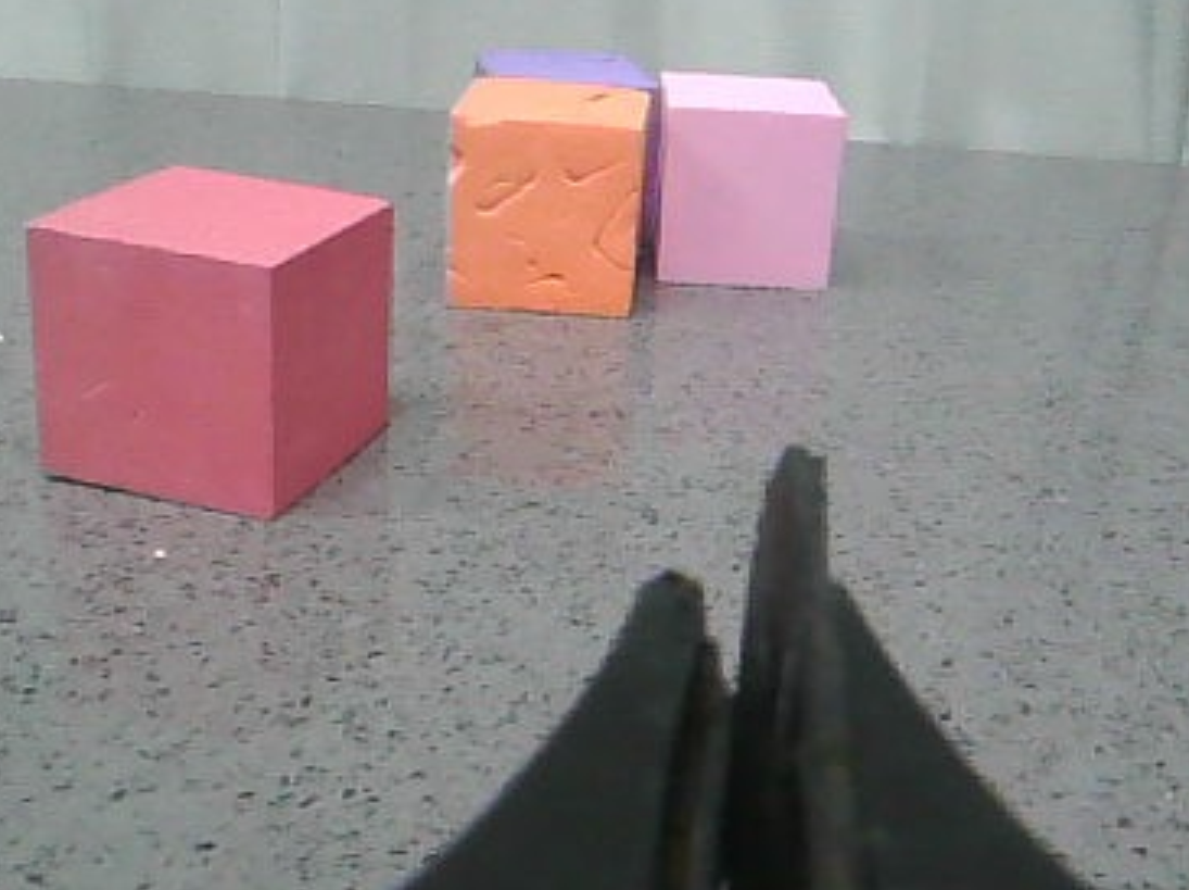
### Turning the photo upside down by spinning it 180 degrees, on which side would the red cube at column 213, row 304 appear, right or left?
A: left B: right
B

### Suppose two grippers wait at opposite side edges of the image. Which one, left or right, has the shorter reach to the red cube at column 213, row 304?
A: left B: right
A

